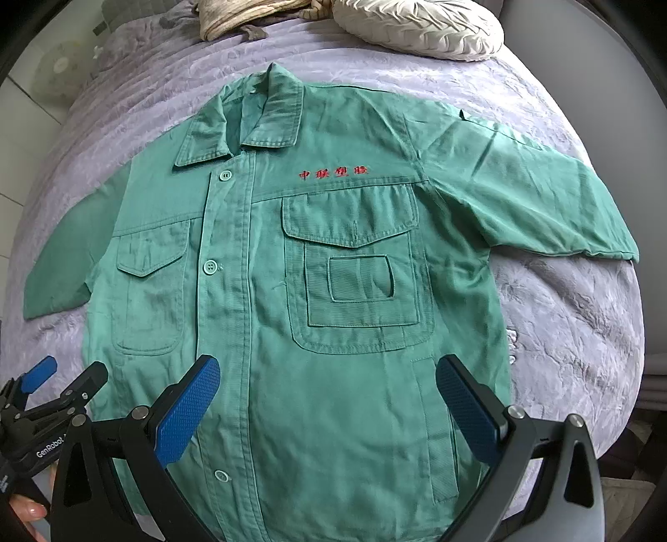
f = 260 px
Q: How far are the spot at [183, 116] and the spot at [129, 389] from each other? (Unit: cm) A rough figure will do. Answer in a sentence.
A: Between the spot at [183, 116] and the spot at [129, 389], the distance is 40 centimeters.
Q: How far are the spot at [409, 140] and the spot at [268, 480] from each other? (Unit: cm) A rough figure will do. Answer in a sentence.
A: Between the spot at [409, 140] and the spot at [268, 480], the distance is 37 centimeters.
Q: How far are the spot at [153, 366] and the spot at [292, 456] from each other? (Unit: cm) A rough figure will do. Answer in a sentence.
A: Between the spot at [153, 366] and the spot at [292, 456], the distance is 17 centimeters.
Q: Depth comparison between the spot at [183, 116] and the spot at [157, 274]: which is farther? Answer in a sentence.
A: Of the pair the spot at [183, 116] and the spot at [157, 274], the one farther out is the spot at [183, 116].
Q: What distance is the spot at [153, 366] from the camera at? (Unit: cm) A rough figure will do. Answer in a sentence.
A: The estimated depth of the spot at [153, 366] from the camera is 22 centimeters.
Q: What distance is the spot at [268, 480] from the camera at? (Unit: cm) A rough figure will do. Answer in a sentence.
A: From where the picture was taken, the spot at [268, 480] is about 18 centimeters away.
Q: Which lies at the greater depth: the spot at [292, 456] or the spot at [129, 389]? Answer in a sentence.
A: Of the pair the spot at [292, 456] and the spot at [129, 389], the one farther out is the spot at [129, 389].
